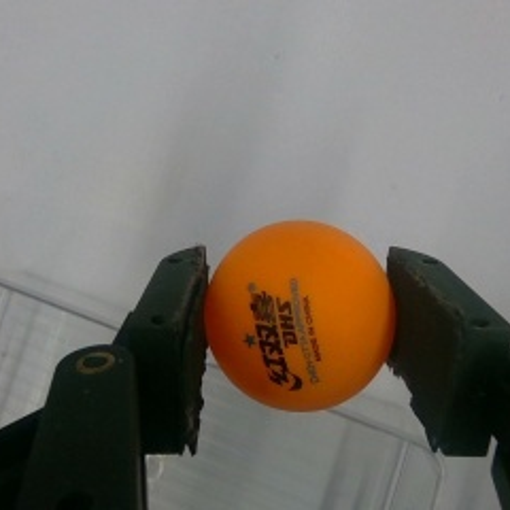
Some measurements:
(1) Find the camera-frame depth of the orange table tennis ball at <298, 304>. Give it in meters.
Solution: The camera is 0.075 m from the orange table tennis ball at <298, 304>.
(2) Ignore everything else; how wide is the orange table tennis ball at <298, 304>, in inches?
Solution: 1.3 in wide.
